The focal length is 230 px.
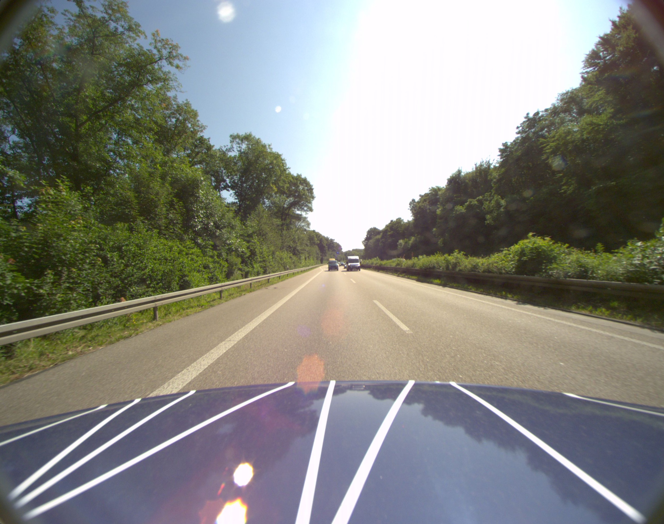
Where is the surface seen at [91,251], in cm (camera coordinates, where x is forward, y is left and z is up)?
(676, 702, 38)

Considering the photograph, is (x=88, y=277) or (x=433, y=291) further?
(x=433, y=291)

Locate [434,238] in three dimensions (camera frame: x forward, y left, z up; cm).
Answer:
(5855, -2529, 644)

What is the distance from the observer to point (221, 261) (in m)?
15.2

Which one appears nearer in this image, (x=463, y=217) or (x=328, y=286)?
(x=328, y=286)

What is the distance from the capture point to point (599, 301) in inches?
242

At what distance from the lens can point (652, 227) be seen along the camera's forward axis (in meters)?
17.3

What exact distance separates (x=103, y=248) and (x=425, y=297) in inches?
464

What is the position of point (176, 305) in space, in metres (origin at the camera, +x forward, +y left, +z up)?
(7.51, 5.06, -1.31)

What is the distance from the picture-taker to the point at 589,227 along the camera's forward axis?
21.2m

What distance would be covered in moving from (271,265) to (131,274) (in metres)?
16.4

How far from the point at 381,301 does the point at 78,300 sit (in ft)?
31.1

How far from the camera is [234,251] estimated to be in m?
18.1

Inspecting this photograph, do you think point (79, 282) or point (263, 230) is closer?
point (79, 282)

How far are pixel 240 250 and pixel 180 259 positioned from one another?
24.2 ft

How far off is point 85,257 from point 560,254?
15.4 metres

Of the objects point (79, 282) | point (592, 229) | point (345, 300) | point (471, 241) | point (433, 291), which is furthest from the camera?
point (471, 241)

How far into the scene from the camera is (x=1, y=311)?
5.09 m

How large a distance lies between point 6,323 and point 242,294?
8.04m

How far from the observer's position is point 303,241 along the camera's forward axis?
151 feet

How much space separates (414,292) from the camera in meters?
11.6

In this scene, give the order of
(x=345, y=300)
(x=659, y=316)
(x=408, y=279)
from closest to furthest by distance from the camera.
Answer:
(x=659, y=316)
(x=345, y=300)
(x=408, y=279)

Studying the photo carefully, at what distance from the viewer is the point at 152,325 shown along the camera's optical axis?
21.9ft
